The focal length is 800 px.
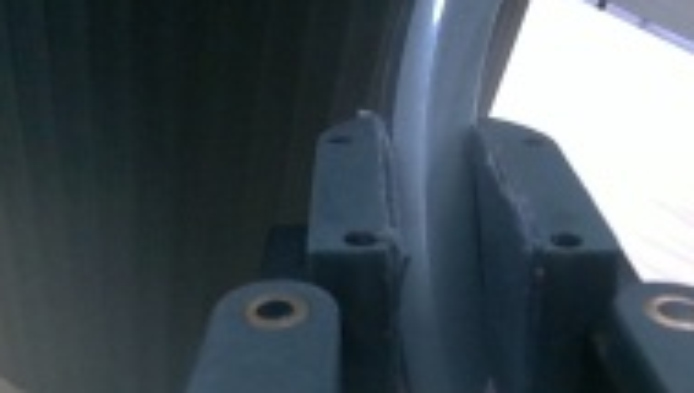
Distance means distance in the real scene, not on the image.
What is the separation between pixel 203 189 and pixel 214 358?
13.3cm

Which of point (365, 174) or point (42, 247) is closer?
point (365, 174)

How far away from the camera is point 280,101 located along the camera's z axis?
0.180 m

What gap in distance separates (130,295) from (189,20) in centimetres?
8.9

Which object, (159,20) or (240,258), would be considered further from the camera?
(240,258)

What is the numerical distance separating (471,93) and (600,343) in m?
0.043

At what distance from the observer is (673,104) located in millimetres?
498

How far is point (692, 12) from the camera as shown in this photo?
5.252 feet

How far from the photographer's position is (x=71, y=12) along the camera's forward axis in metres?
0.172

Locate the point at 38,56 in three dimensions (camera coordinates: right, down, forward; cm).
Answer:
(-7.0, -3.2, 18.2)

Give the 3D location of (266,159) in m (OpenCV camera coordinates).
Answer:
(-0.019, -0.009, 0.189)

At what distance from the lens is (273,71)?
0.175 meters

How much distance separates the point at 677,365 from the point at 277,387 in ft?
0.102

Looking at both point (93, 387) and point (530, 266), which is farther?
point (93, 387)

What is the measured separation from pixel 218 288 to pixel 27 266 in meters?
0.058

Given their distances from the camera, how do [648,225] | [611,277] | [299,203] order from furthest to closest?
[648,225]
[299,203]
[611,277]

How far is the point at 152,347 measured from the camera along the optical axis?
0.234 meters

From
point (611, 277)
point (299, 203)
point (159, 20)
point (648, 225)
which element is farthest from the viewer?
point (648, 225)

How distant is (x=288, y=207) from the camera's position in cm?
19.9

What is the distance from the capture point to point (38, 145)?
0.199 meters

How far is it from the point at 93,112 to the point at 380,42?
69 millimetres

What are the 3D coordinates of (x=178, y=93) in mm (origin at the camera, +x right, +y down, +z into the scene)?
(-38, -23, 180)

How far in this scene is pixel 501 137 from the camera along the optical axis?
0.314ft
